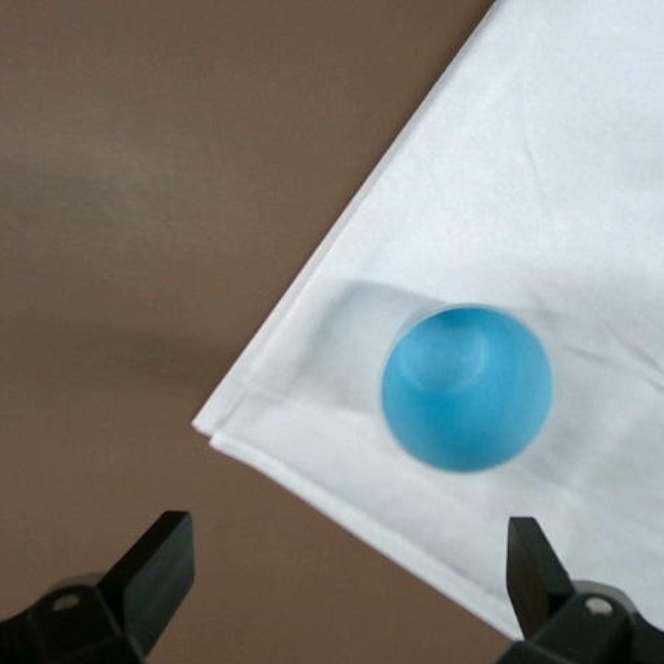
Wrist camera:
Q1. how far till the fingertips are even with the blue cup located at (466, 390)
Report lengths in mm. Just the number.
A1. 149

Q2. How far sideways must you move the gripper to be aligned with the blue cup located at (466, 390)? Report lengths in mm. Just the number. Positive means right.
A2. 57

